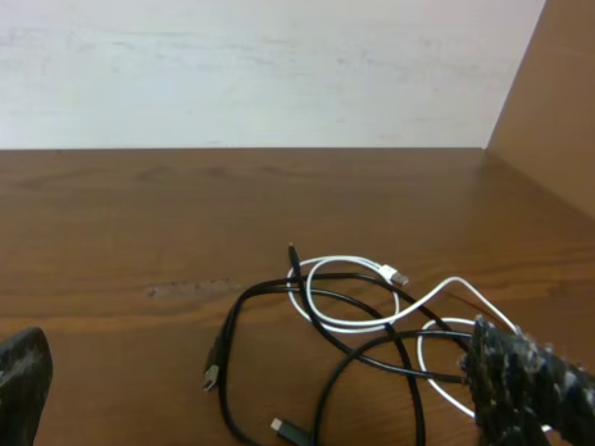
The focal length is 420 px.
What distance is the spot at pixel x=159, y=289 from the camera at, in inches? 13.7 in or so.
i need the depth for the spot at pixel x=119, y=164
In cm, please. 53.6 cm, roughly.
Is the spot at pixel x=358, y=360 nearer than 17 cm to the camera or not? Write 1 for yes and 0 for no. 0
